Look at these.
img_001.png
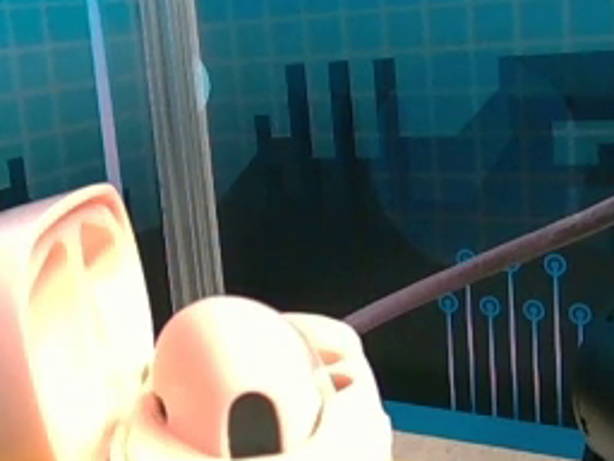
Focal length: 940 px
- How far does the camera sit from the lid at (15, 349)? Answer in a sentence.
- I'd estimate 63 millimetres.
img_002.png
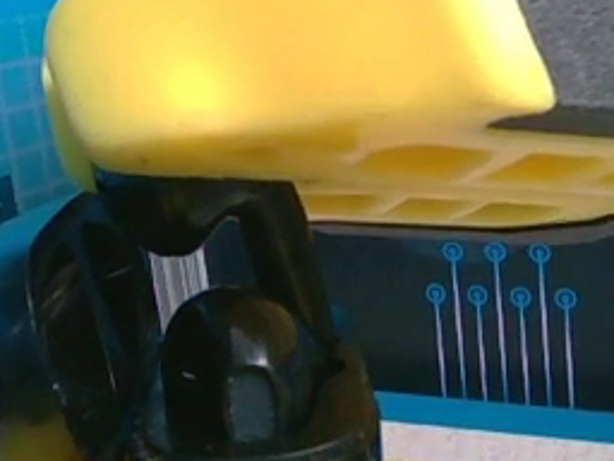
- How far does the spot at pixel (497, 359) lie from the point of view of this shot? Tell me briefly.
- Roughly 819 millimetres.
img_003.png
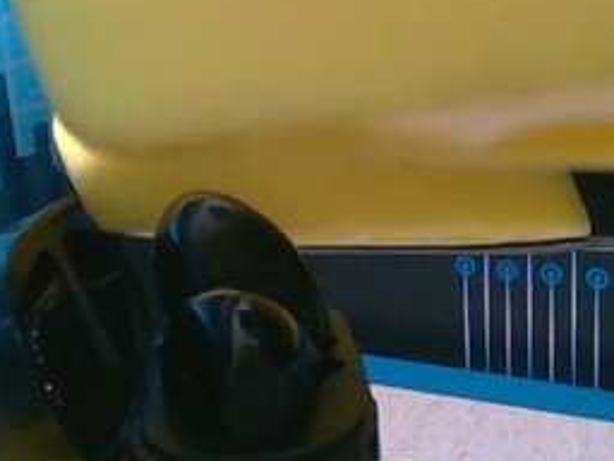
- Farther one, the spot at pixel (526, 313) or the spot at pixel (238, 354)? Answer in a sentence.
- The spot at pixel (526, 313), it's more distant.
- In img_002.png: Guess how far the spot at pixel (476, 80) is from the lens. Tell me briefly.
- Depth: 63 millimetres.
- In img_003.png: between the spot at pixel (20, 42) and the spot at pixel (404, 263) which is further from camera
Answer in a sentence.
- The spot at pixel (404, 263) is the farther one.
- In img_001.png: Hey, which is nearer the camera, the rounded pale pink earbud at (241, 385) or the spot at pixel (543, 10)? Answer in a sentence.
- I'd say the rounded pale pink earbud at (241, 385).
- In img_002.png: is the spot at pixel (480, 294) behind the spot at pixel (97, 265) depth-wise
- Yes
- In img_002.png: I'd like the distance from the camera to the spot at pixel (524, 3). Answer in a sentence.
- It's roughly 63 millimetres from the lens.
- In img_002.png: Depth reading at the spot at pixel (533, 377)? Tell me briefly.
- Roughly 810 millimetres from the viewpoint.
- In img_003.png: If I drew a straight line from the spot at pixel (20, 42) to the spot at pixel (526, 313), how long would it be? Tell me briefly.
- Best guess: 471 millimetres.
